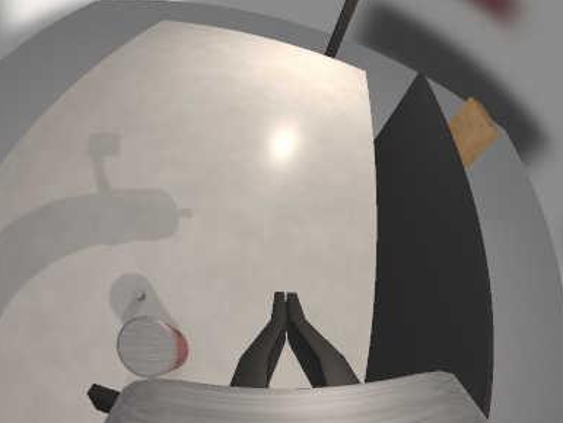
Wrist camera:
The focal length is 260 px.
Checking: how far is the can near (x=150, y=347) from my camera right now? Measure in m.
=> 0.212 m
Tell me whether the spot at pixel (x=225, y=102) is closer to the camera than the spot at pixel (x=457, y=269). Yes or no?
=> no
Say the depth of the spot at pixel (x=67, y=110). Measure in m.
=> 0.475 m
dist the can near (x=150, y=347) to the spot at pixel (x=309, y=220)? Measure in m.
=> 0.343 m
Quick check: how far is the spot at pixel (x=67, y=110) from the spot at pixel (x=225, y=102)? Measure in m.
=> 0.425 m
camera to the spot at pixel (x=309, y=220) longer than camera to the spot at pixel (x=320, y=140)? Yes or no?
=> no
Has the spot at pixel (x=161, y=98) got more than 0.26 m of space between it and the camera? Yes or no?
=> yes
